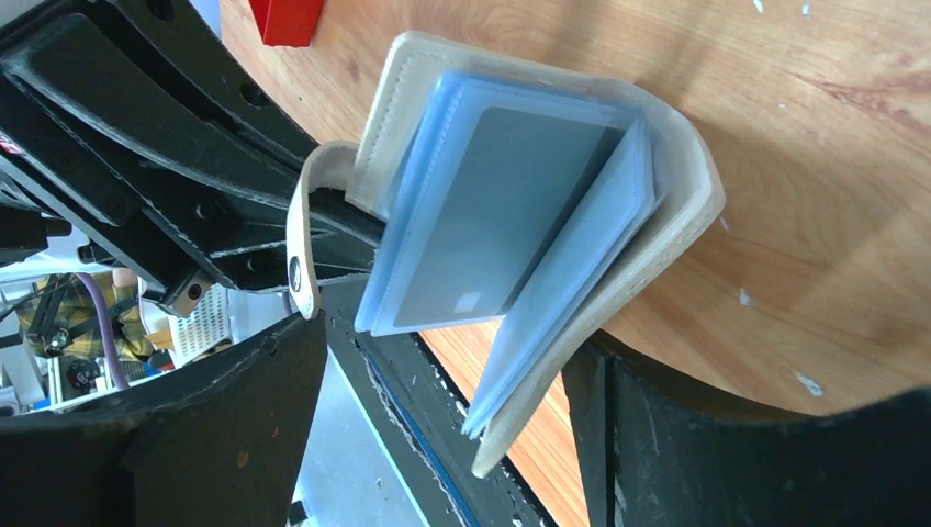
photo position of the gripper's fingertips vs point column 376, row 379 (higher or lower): Higher.
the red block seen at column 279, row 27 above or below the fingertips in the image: Above.
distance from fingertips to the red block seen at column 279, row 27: 10.3 in.
